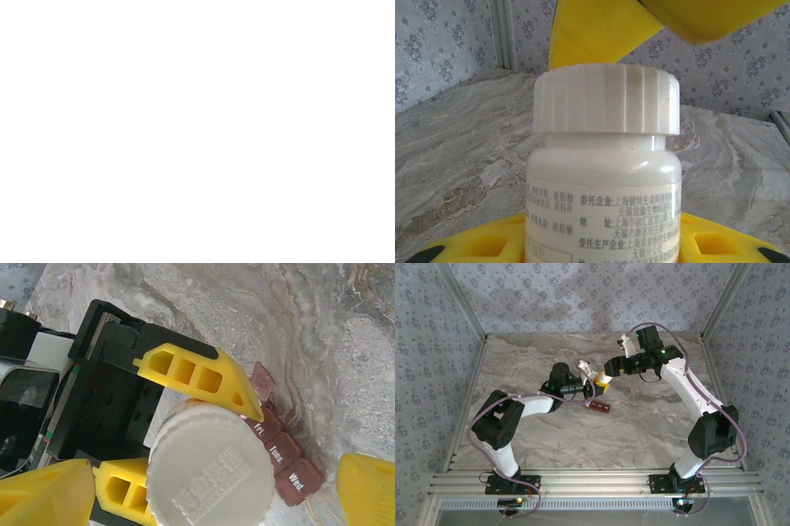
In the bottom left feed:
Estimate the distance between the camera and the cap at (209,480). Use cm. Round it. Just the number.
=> 10
